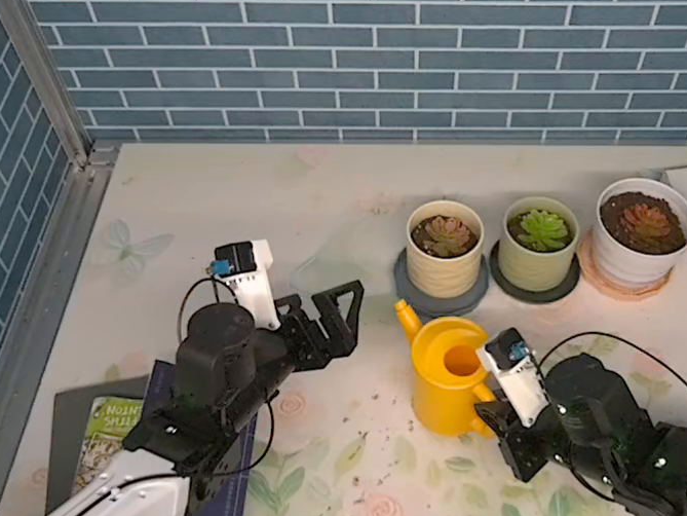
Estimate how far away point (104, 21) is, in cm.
109.2
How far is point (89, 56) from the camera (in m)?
1.138
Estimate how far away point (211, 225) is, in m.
1.091
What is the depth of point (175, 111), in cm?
121.3
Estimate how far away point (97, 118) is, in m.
1.243
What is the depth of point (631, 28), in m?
1.094
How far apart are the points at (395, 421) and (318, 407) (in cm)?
9.8
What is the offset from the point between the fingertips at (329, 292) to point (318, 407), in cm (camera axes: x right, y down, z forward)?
-2.5, 15.6, 11.1
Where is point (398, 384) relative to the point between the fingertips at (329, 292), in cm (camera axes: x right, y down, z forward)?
7.5, 13.1, 12.5
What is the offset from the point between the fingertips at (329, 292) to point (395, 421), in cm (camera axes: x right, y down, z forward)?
7.2, 17.1, 10.0
